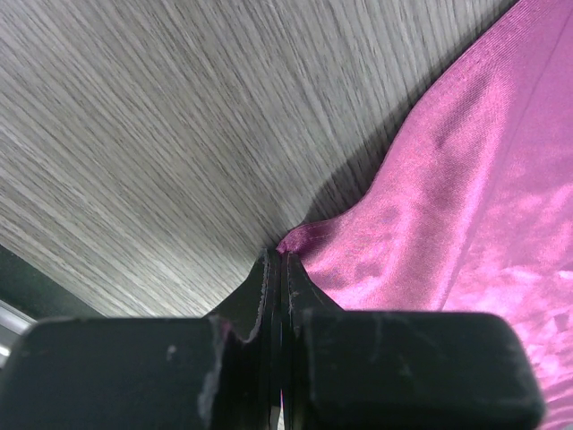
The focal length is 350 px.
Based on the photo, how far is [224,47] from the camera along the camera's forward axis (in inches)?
4.07

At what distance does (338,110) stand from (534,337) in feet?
0.791

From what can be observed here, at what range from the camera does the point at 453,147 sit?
0.136 metres

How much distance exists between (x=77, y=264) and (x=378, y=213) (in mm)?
120

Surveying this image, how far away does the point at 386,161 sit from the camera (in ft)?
0.449

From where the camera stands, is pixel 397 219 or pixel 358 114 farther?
pixel 397 219

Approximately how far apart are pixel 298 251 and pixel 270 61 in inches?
3.00

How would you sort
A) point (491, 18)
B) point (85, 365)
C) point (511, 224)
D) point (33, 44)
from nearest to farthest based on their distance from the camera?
1. point (85, 365)
2. point (33, 44)
3. point (491, 18)
4. point (511, 224)

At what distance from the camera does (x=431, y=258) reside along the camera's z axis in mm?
164

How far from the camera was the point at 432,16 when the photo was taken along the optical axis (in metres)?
0.113

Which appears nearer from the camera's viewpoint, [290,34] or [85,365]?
[85,365]

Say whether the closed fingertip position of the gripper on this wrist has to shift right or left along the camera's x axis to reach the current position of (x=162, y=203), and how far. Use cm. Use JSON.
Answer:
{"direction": "left", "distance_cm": 4.2}

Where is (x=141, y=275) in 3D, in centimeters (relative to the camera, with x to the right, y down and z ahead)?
(-5.9, 2.4, 14.2)

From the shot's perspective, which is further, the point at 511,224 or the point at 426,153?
the point at 511,224

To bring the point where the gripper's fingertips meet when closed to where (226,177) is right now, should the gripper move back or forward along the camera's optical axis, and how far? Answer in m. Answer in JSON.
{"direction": "back", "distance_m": 0.022}

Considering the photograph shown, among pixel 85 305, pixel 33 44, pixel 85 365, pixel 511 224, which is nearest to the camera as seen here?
pixel 85 365

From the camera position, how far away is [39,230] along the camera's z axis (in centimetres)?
12.1

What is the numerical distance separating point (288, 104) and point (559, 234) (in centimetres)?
17.0

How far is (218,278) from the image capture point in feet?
0.498

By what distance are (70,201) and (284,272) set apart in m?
0.076

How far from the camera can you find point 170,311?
0.512 feet

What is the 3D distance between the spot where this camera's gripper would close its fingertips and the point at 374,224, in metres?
0.043

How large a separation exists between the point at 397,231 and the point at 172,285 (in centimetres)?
10.0

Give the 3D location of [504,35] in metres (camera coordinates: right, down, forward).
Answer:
(0.074, -0.062, 0.119)

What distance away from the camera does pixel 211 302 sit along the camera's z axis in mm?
159

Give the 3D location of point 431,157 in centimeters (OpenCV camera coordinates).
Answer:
(5.7, -2.4, 13.8)

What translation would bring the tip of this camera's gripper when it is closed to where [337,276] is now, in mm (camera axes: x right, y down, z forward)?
(27, 9, 12)
